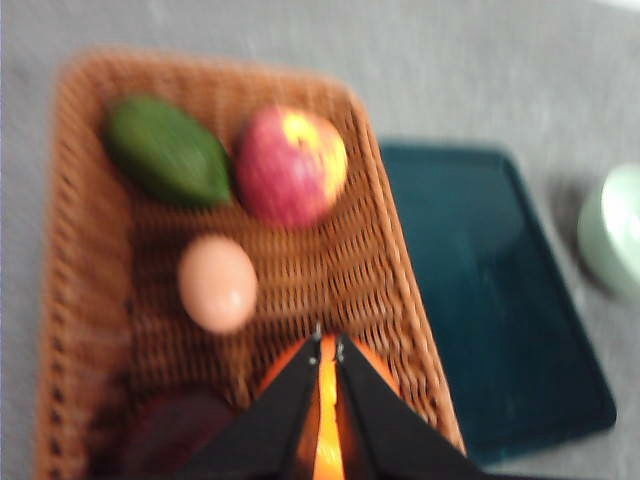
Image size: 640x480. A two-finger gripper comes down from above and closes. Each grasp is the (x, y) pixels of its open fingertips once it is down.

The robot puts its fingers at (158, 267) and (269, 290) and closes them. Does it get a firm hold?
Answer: Yes

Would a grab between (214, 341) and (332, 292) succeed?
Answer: No

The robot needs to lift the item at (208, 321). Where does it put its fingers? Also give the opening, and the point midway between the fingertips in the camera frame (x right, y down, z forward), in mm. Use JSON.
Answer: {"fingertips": [[156, 288], [266, 299]], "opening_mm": 65, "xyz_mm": [-73, 34, 279]}

